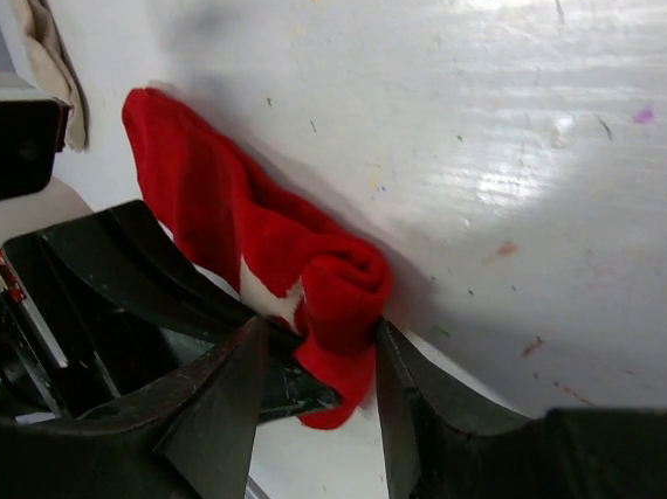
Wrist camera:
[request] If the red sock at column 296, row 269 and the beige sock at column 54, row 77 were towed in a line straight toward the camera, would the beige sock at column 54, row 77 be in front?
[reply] no
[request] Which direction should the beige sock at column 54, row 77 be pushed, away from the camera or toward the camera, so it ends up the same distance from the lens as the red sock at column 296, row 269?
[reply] toward the camera
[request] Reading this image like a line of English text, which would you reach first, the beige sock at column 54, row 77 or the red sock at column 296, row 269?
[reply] the beige sock
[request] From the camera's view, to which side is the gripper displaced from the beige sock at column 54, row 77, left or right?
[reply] right
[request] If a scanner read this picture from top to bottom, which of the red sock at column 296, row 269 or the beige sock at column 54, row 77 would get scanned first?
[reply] the beige sock
